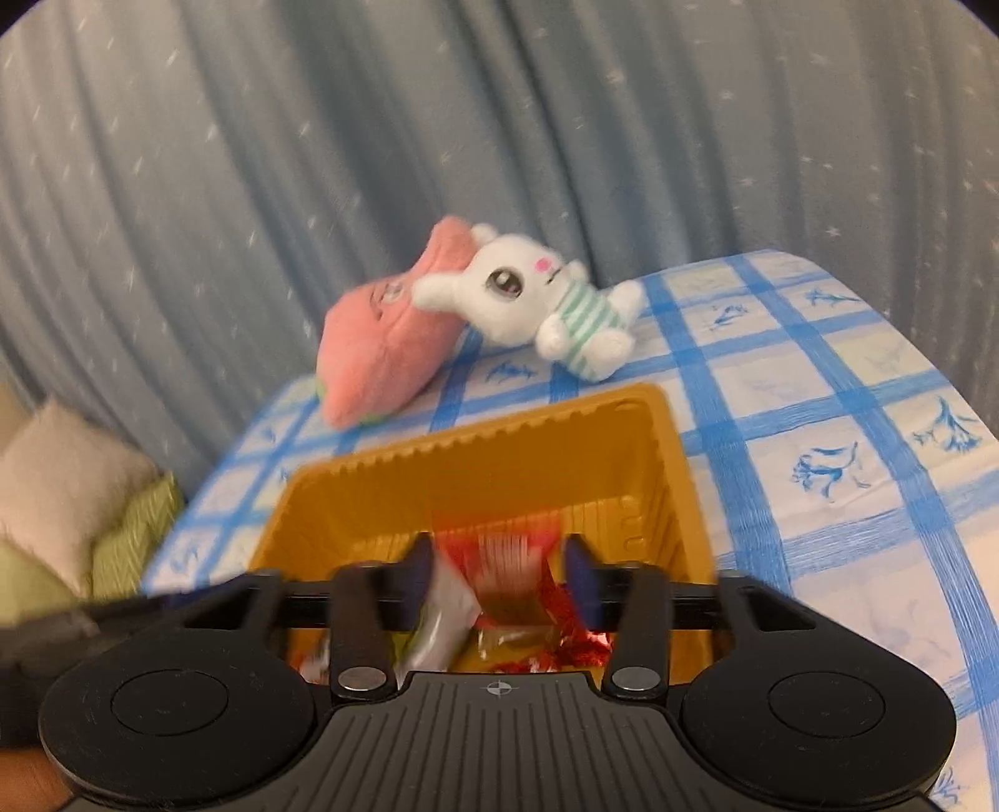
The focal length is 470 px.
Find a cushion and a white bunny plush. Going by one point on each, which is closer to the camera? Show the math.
Cushion: pixel (123, 553), depth ≈ 66.8 cm
White bunny plush: pixel (518, 292), depth ≈ 35.5 cm
Comparison: 35.5 < 66.8
Closer to the camera: white bunny plush
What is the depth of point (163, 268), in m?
0.64
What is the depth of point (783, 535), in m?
0.22
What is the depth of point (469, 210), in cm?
52.6
